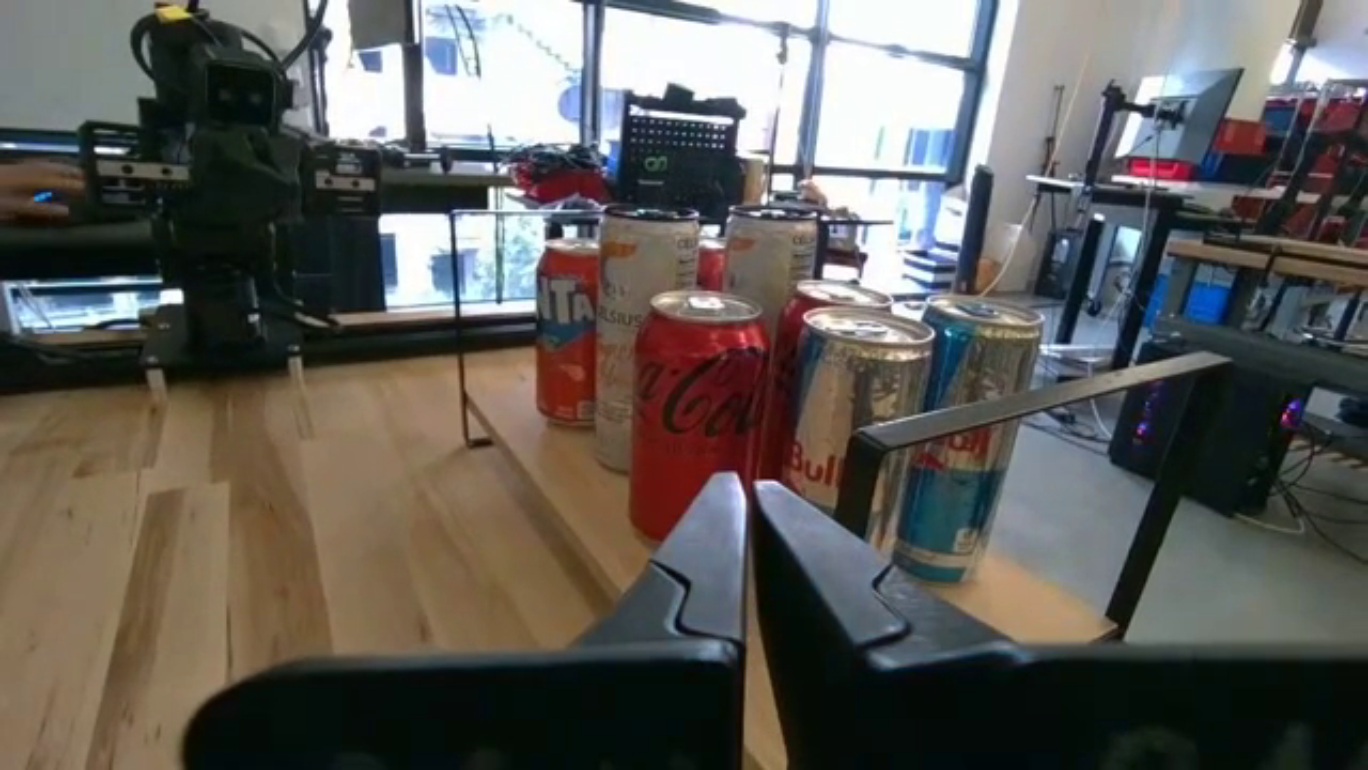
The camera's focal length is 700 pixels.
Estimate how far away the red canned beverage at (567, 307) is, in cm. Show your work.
True size ≈ 12.3 cm
Opposite edges: (567, 240), (567, 424)
Size in pixels = 424 - 240 = 184 px
Distance from the camera = focal length · true size / size in pixels = 700 · 12.3 / 184 = 46.8 cm
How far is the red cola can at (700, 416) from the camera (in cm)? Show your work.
True size ≈ 6.0 cm
Opposite edges: (632, 413), (756, 419)
Size in pixels = √((756 - 632)² + (419 - 413)²) = 124 px
Distance from the camera = focal length · true size / size in pixels = 700 · 6.0 / 124 = 33.9 cm
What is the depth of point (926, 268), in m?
5.078
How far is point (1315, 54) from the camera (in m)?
3.819
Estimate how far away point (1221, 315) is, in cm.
283.8
